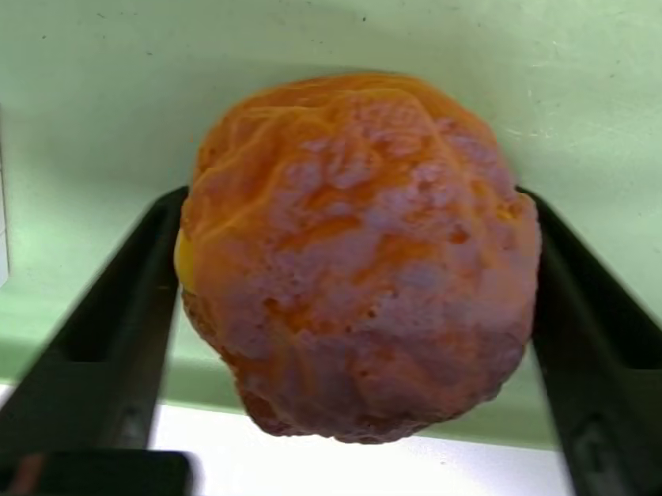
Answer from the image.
| the round brown bun depth from viewpoint | 72 millimeters |
| the round brown bun width across | 58 millimeters |
